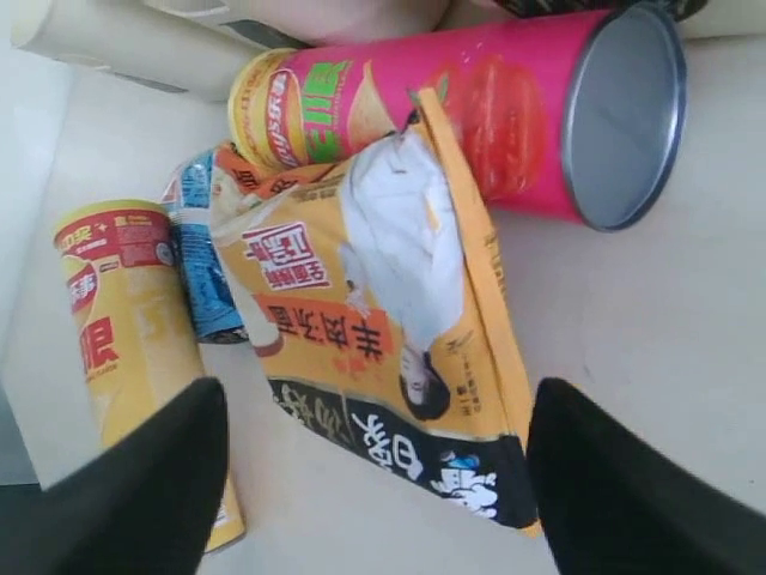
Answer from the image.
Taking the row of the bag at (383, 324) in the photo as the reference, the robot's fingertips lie below it.
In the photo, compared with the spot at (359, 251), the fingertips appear lower.
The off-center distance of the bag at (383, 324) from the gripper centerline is 0.1 inches right.
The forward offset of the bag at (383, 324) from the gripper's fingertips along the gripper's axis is 2.9 inches.
